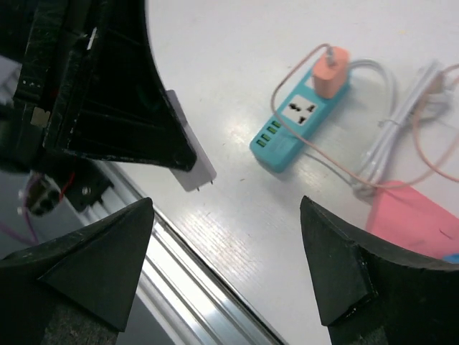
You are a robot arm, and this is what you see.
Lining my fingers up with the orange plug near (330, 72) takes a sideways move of 4 in to the right.
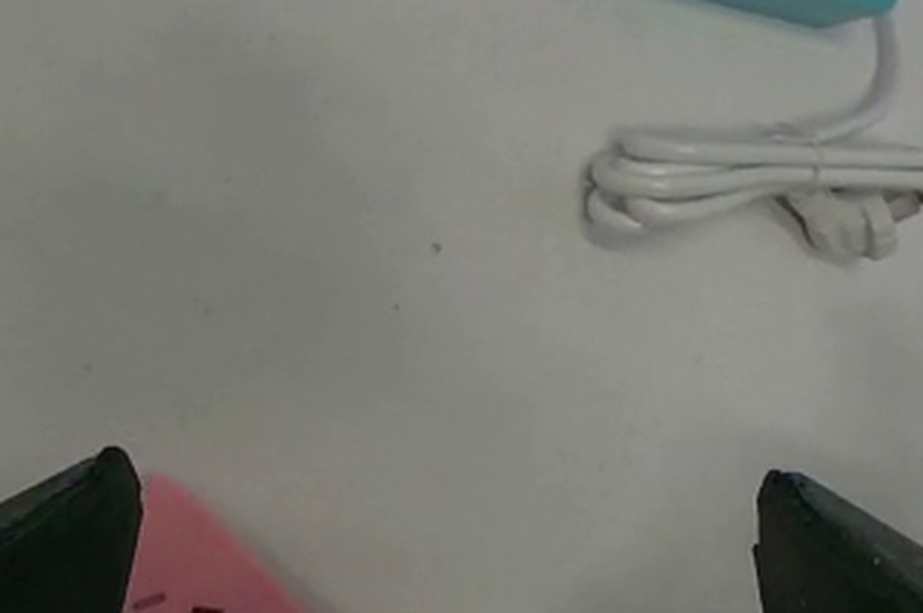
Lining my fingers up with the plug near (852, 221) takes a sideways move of 6 in to the right.
